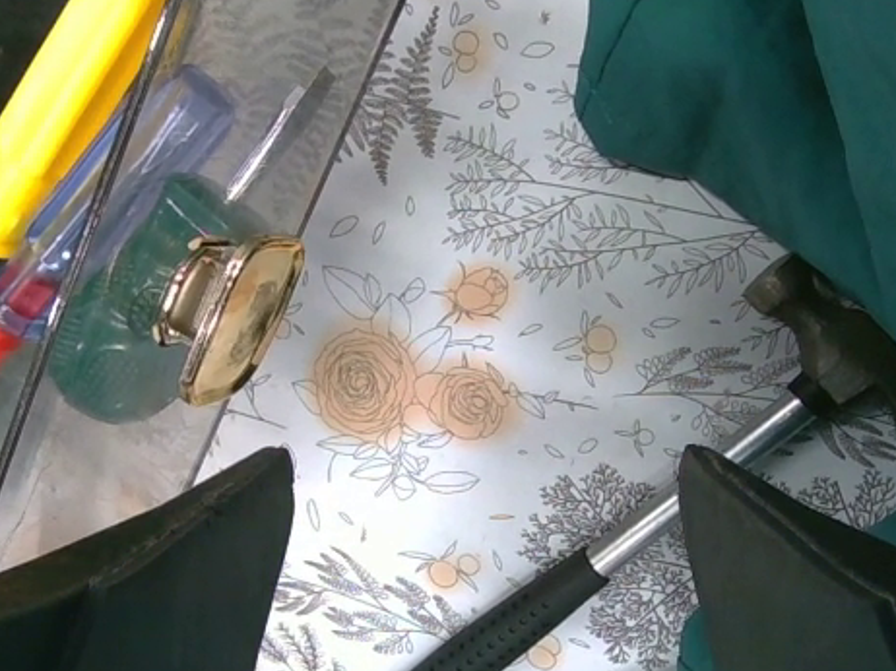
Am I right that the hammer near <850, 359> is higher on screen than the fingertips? yes
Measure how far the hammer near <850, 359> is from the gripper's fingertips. 13.4 cm
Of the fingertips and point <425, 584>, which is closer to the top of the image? the fingertips
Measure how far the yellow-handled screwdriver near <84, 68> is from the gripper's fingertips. 13.1 cm
